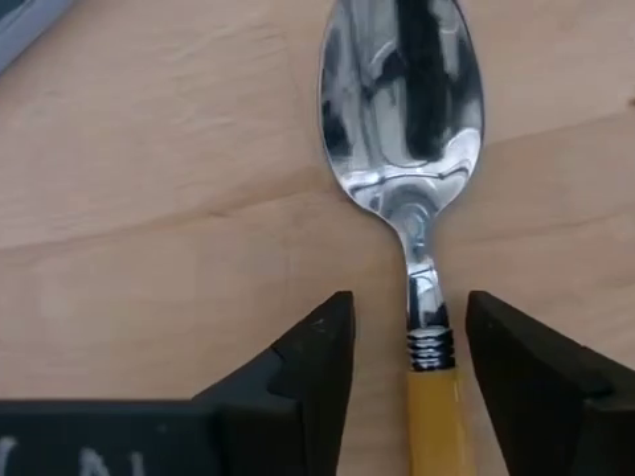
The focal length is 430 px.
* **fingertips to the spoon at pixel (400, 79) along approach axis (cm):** 1.4
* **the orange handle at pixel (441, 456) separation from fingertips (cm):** 3.3
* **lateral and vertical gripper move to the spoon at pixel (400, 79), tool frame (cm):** 0.2 left, 5.7 up
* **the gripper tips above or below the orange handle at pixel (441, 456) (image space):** above
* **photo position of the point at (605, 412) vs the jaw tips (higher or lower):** lower
